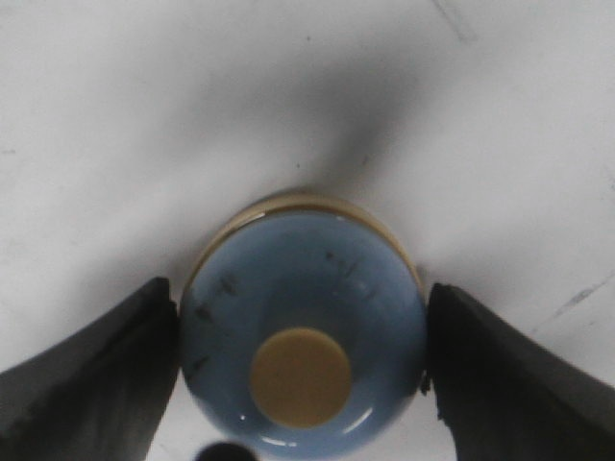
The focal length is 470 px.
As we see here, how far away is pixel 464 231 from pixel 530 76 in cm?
4.5

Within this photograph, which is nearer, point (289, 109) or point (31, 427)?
point (31, 427)

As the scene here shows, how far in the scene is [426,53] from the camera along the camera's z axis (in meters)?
0.126

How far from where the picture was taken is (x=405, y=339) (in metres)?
0.101

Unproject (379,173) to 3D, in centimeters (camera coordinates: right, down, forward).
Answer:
(1.9, -1.0, 12.9)

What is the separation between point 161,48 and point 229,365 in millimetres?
81

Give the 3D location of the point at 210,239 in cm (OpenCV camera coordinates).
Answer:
(-2.6, 0.8, 12.8)

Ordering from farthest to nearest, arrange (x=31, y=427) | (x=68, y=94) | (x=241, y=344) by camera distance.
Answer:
(x=68, y=94) → (x=241, y=344) → (x=31, y=427)

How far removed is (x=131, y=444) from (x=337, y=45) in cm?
10.4

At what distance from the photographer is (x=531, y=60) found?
0.419 feet

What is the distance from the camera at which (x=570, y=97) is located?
12.9 centimetres

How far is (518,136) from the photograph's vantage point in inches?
5.12

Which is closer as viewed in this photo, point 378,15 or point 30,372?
point 30,372

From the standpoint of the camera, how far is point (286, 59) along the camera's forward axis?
12.5 cm

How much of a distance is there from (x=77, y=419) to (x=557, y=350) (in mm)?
126

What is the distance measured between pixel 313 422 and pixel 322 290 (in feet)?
0.082

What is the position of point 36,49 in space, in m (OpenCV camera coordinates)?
(-0.070, -0.041, 0.121)

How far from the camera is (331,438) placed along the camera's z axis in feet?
0.325

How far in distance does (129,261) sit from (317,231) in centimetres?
5.8

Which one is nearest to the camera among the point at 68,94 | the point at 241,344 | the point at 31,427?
the point at 31,427

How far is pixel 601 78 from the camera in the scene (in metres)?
0.129

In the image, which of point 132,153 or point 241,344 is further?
point 132,153

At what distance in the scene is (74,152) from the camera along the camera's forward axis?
125mm
